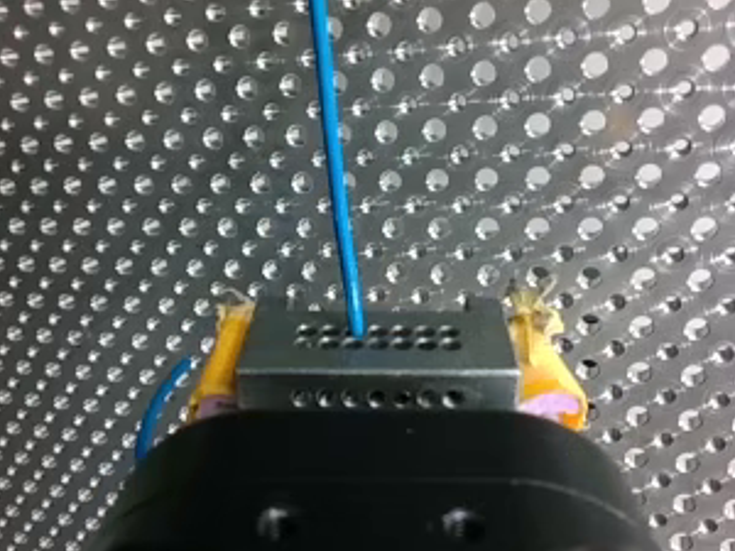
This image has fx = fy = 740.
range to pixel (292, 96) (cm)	33.4
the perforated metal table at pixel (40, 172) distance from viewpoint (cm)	39.3
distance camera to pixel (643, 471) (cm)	33.5
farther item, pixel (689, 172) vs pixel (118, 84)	pixel (118, 84)
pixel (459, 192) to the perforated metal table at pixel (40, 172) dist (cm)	22.3
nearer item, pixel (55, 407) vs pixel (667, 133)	pixel (667, 133)
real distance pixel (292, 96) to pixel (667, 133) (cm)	15.9
